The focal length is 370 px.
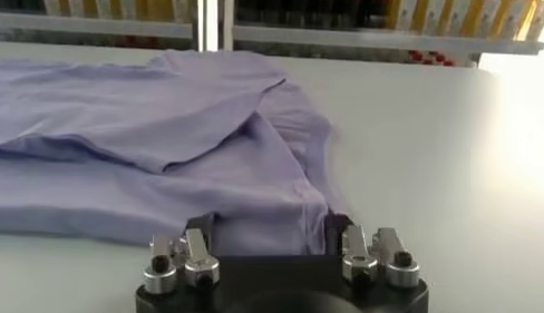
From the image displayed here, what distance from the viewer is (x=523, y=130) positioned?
0.40m

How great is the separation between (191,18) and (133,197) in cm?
87.8

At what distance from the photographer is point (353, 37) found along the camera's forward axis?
1.03 metres

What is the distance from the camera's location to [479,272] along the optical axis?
23.1cm

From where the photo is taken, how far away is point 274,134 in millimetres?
329

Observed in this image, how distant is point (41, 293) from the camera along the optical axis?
0.640 ft

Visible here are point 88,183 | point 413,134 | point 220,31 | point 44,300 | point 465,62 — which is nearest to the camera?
point 44,300

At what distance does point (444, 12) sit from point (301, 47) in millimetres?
439

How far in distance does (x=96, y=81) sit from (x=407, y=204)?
368 mm

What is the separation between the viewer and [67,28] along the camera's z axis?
1.03 meters

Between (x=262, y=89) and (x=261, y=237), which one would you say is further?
(x=262, y=89)

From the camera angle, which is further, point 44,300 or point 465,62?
point 465,62

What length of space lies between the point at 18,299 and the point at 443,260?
245mm

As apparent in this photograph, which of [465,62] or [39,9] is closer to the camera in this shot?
[39,9]

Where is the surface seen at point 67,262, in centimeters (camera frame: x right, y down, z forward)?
(-12.0, 6.2, 21.4)

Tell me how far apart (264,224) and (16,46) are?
20.00 inches

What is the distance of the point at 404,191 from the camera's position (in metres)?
0.29

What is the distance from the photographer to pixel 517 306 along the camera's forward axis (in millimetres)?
212

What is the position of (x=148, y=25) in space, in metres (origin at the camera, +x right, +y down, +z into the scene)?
(-0.344, -0.367, 1.007)

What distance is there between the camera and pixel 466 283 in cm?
22.3

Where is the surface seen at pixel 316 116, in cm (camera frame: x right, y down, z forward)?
(4.5, -4.1, 38.0)

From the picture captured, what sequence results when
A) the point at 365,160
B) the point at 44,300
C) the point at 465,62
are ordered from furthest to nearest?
the point at 465,62 → the point at 365,160 → the point at 44,300

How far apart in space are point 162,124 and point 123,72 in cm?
15.5
